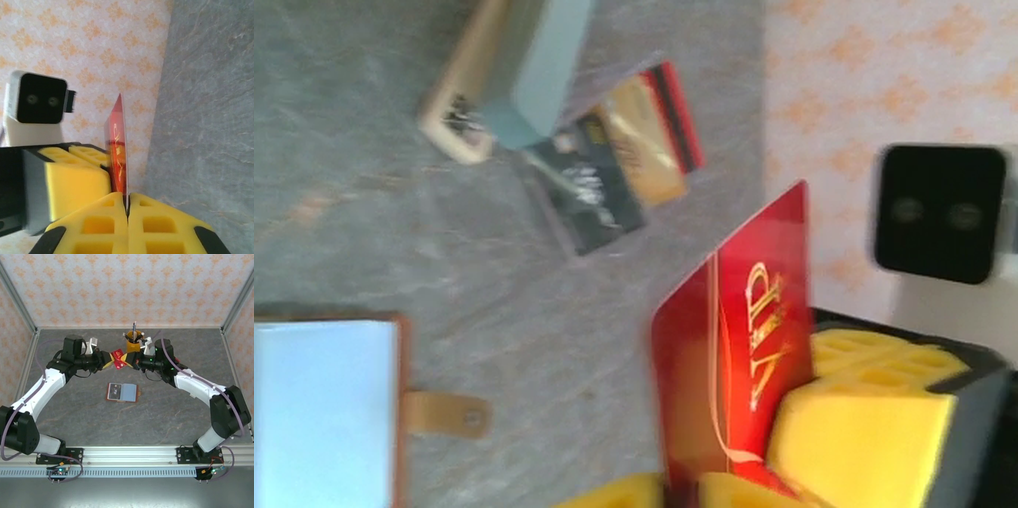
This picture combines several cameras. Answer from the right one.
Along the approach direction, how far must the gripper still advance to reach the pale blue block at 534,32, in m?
Looks like 0.257 metres.
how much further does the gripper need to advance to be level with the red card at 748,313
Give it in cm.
It's 1.9 centimetres.
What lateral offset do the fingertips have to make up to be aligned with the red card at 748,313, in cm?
It comes to 1.1 centimetres right.
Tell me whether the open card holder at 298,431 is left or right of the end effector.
Left, that's it.
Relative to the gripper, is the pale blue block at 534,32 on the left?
Yep.
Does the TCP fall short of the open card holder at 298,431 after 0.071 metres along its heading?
Yep.
